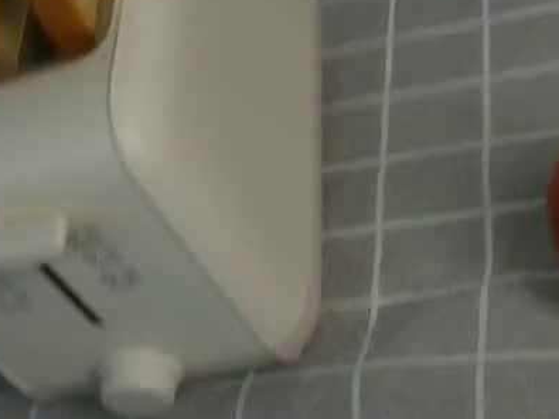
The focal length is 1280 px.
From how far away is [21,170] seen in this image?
1.369 ft

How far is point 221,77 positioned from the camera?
46.0 cm

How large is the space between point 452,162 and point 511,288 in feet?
0.255

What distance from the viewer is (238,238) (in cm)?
44.7

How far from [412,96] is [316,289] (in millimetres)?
126

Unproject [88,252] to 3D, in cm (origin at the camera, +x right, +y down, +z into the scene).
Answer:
(-6.4, 1.5, 43.6)

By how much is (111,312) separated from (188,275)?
3.8 centimetres

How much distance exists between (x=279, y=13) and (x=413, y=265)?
0.120 metres

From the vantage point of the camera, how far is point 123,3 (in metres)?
0.438

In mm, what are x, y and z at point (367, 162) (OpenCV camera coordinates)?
(39, -21, 573)

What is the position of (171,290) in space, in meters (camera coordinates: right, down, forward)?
(-0.038, 0.029, 0.452)

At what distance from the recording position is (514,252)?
20.10 inches

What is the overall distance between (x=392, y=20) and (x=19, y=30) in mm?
222

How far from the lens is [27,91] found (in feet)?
1.404

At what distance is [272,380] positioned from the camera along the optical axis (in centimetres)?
51.1

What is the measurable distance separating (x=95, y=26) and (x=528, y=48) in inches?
8.69

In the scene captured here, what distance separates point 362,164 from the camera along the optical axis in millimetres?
573

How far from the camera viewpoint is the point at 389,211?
550 mm
